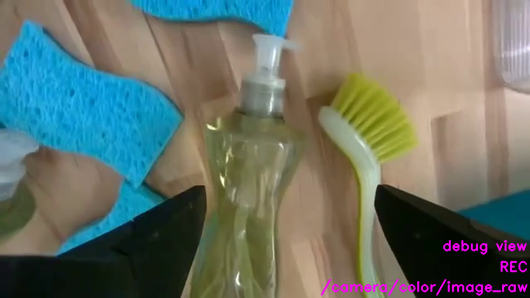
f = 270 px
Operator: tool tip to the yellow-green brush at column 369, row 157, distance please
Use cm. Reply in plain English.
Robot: Approximately 9.3 centimeters.
